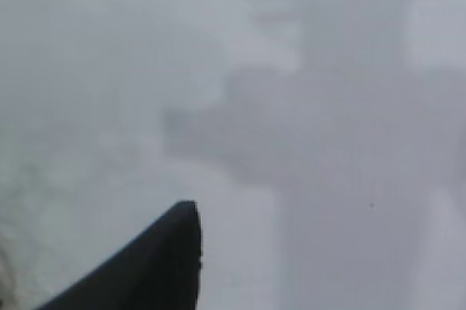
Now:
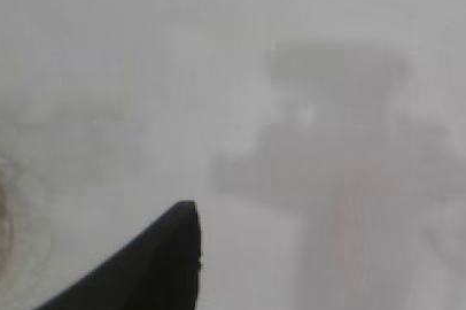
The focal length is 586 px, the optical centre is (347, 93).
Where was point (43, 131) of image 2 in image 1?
[86, 196]
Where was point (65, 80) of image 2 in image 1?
[123, 135]
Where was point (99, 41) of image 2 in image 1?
[173, 89]
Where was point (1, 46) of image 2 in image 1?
[41, 77]
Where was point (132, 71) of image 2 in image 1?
[212, 135]
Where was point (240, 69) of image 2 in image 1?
[354, 153]
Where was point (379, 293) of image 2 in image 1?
out of view
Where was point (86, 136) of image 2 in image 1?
[143, 209]
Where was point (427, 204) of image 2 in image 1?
out of view
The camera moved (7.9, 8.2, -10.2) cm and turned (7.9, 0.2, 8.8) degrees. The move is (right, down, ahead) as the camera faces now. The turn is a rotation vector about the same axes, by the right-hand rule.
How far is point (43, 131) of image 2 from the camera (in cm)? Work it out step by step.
Match in image 1: (86, 196)
Lens distortion: small
With the camera's turn undone = (86, 196) rotated by (-7.9, -0.2, -8.8) degrees = (99, 323)
Disparity in y = 323 − 131 = 192 px
Pixels from centre = 323 − 93 = 230 px
Depth = (focal length × move down − pixels from centre × move ahead) / disparity = (586 × 8.2 − 230 × (-10.2)) / 192 = (4805.2 − (-2346)) / 192 = 7151.2 / 192 = 37.2 cm
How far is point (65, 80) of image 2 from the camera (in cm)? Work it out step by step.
Match in image 1: (123, 135)
Lens distortion: small
With the camera's turn undone = (123, 135) rotated by (-7.9, -0.2, -8.8) degrees = (131, 253)
Disparity in y = 253 − 80 = 173 px
Pixels from centre = 253 − 93 = 160 px
Depth = (focal length × move down − pixels from centre × move ahead) / disparity = (586 × 8.2 − 160 × (-10.2)) / 173 = (4805.2 − (-1632)) / 173 = 6437.2 / 173 = 37.2 cm
